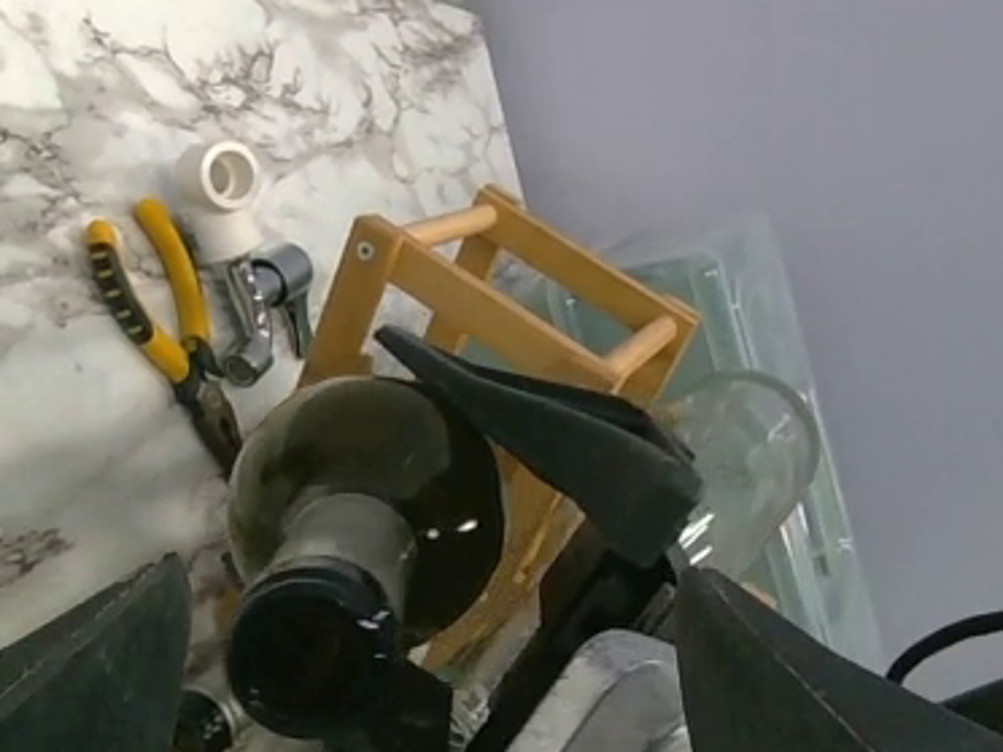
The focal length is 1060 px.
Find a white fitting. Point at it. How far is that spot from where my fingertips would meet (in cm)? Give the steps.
Where the fingertips would meet: at (429, 589), depth ≈ 14.9 cm
White fitting: at (219, 179), depth ≈ 54.1 cm
Ahead = object depth - fingertip depth = 54.1 - 14.9 = 39.2 cm
Right of the fingertips ≈ -12.6 cm
Down from the fingertips ≈ -16.0 cm
Total distance = √(ahead² + right² + down²) = √(39.2² + (-12.6)² + (-16.0)²) = 44.2 cm
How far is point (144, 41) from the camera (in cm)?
56.1
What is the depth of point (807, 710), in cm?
9.2
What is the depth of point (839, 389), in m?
0.893
